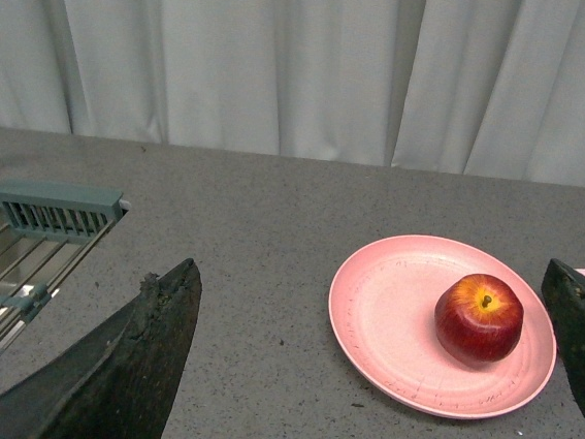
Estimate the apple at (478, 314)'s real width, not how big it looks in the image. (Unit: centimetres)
I'd put it at 8.2cm.

